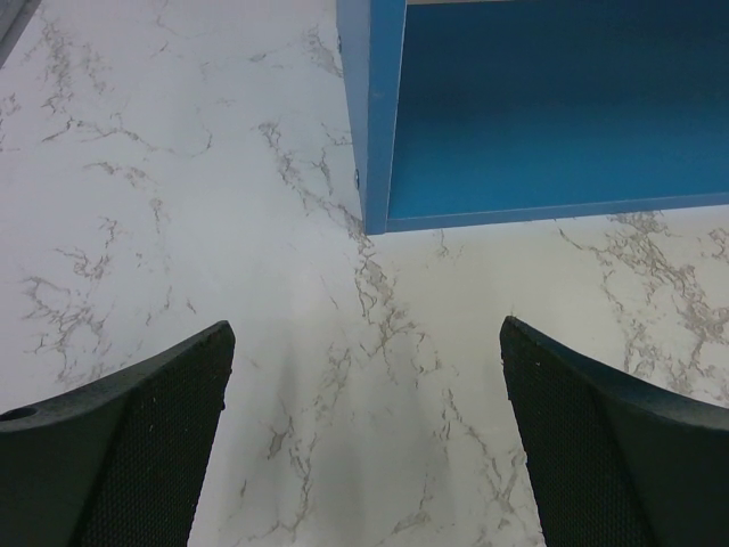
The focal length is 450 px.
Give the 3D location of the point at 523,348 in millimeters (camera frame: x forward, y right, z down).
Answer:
(129, 44, 21)

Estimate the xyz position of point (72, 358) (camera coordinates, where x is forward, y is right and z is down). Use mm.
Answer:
(215, -146, 41)

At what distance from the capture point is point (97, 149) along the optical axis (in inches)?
11.01

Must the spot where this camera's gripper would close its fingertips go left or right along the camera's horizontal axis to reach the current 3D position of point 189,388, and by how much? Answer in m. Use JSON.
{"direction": "left", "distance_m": 0.045}

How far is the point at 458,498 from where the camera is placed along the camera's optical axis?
18.9 centimetres

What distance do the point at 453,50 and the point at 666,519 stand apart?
323mm

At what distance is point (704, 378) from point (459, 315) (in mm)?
122

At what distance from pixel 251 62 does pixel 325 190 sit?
0.431ft

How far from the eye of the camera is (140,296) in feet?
0.762

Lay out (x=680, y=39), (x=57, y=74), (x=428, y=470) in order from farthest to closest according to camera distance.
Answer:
(x=680, y=39) → (x=57, y=74) → (x=428, y=470)

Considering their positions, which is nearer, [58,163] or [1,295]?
[1,295]

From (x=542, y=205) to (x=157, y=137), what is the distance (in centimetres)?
24.2

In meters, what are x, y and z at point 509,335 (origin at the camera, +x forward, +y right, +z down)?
(0.143, 0.044, 0.019)

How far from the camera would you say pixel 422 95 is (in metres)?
0.297

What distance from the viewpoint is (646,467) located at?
0.234 feet

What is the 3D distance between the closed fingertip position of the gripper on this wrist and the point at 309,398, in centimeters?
7.6

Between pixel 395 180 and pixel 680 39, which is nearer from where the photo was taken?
pixel 395 180

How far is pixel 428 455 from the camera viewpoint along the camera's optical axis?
19.7 cm

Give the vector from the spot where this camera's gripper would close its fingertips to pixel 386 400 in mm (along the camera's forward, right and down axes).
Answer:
(59, 9, 40)

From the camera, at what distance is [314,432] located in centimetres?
20.1

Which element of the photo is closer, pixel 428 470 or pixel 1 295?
pixel 428 470

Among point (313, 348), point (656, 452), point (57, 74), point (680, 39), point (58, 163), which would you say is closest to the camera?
point (656, 452)

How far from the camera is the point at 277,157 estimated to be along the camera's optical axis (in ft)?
0.914

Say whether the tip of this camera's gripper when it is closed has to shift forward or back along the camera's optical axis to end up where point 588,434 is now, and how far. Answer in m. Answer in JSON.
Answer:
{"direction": "back", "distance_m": 0.059}

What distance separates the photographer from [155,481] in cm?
9.6

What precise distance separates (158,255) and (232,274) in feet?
0.144

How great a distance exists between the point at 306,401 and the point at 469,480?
0.263 ft
